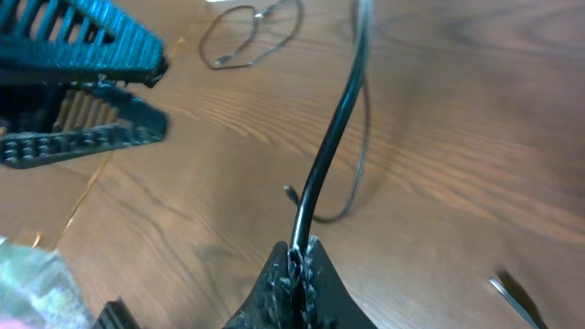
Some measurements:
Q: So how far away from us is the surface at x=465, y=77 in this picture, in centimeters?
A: Approx. 38 cm.
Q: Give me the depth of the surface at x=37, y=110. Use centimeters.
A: Approx. 15 cm.
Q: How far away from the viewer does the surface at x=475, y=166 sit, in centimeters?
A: Approx. 33 cm.
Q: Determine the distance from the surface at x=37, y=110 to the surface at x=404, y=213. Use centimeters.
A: Approx. 35 cm.
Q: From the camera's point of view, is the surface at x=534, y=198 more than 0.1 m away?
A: Yes.
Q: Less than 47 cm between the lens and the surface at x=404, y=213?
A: Yes.
